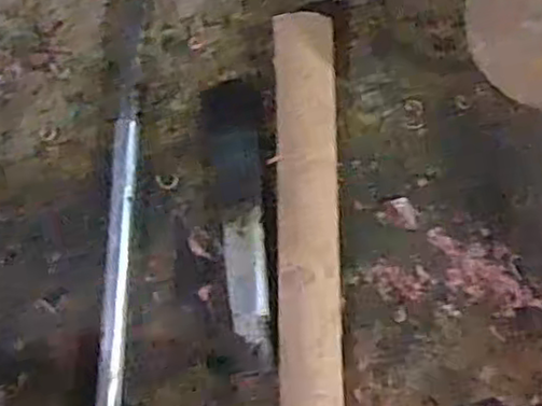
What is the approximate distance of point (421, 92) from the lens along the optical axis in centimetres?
41.2

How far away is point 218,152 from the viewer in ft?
1.323

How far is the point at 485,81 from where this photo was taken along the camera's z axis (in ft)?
1.347

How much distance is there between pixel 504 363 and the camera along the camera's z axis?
37.8cm

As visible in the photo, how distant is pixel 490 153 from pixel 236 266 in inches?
6.03

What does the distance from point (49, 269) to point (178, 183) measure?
81mm

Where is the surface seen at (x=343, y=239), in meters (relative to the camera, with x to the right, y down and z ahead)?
(0.038, 0.019, 0.389)

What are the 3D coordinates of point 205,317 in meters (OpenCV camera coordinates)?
(-0.034, 0.059, 0.386)

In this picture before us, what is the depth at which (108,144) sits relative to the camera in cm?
40.1

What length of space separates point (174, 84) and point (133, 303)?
0.123 meters

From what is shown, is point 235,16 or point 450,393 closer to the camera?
point 450,393

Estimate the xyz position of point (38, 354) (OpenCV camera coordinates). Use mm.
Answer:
(-118, 77, 379)

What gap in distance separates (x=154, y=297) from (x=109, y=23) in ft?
0.515

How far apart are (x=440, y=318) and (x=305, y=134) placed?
0.392 feet

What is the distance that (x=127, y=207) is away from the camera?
15.38 inches

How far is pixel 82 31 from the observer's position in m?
0.418

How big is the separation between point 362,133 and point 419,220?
5.7 centimetres

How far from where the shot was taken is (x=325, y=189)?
388 mm

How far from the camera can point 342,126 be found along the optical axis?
402mm
